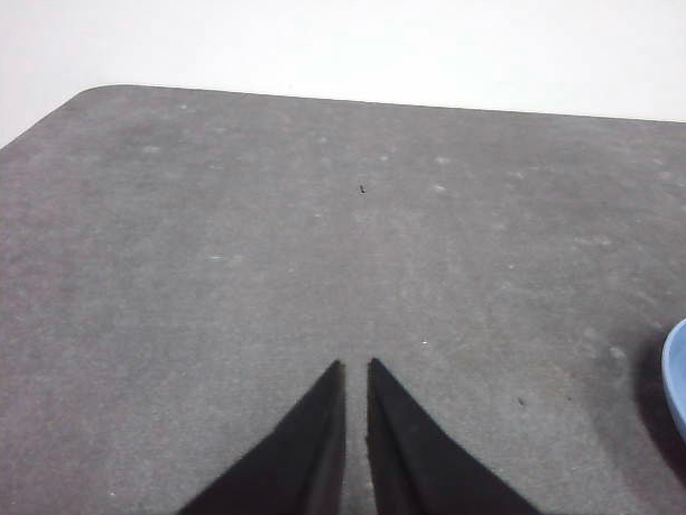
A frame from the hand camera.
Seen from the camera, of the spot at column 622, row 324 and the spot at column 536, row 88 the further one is the spot at column 536, row 88.
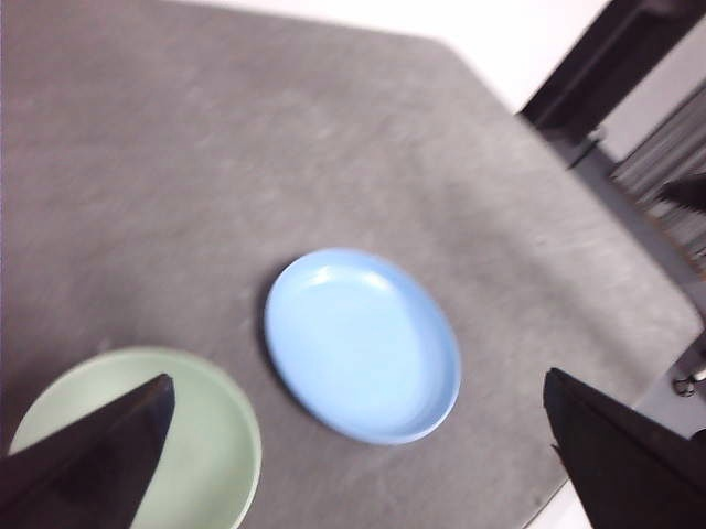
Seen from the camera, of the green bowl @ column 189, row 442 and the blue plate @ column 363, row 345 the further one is the blue plate.
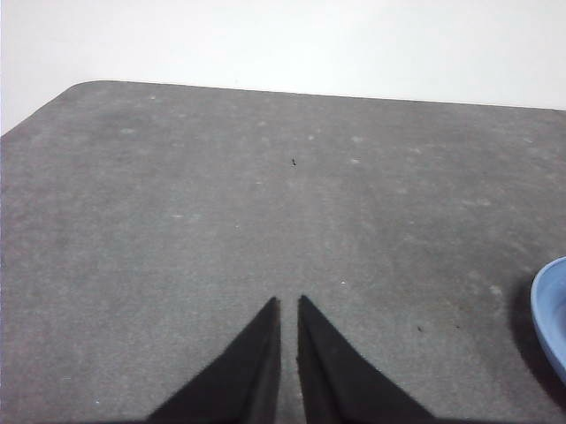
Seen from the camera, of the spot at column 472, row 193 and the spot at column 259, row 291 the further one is the spot at column 472, row 193.
